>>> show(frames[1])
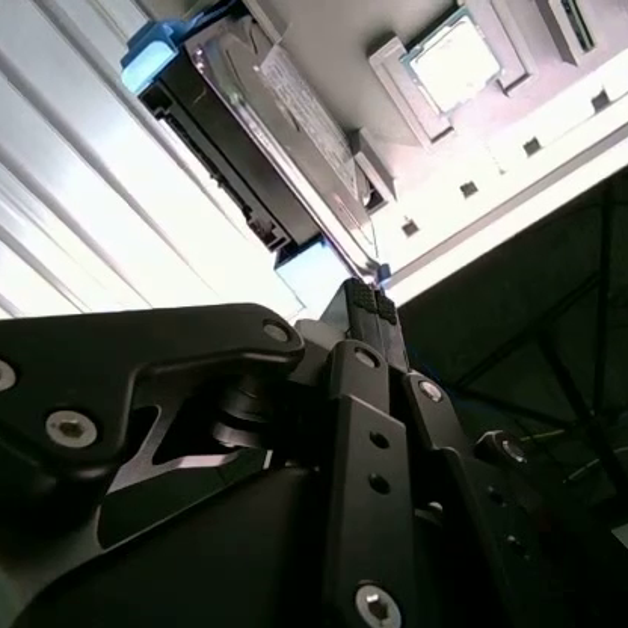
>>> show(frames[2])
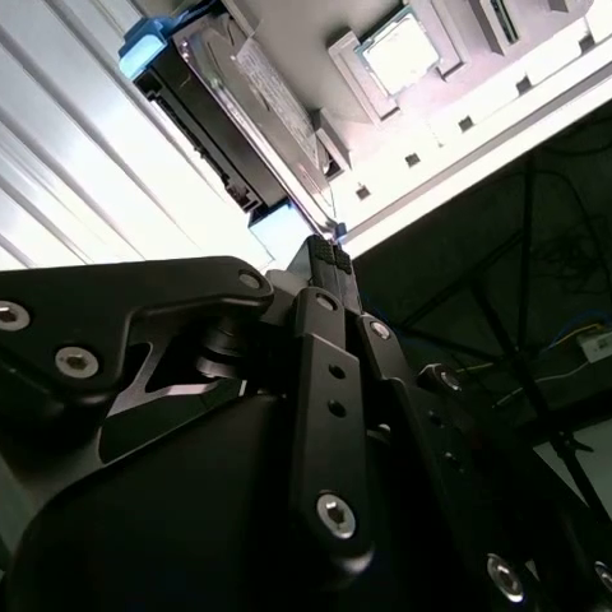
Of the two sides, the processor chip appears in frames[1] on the right.
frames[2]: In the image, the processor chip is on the right.
